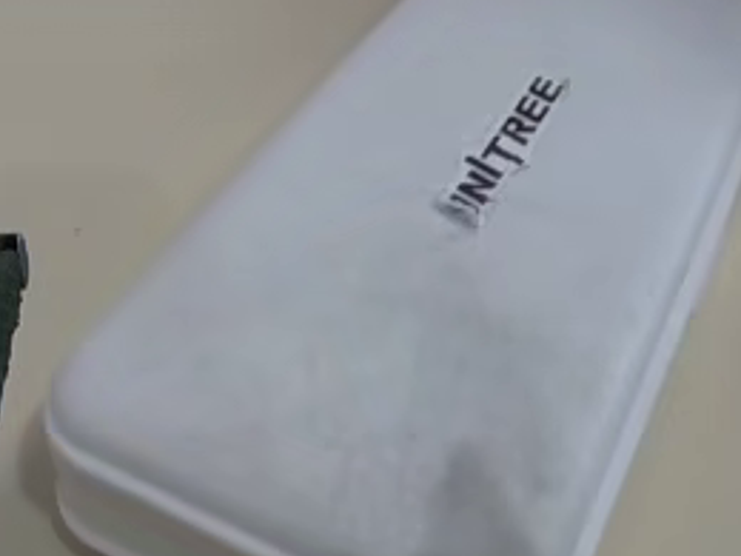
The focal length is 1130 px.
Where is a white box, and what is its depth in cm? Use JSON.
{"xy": [354, 420], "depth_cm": 14.7}
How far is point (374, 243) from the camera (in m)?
0.175
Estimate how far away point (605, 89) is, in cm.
21.4
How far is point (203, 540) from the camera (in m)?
0.140
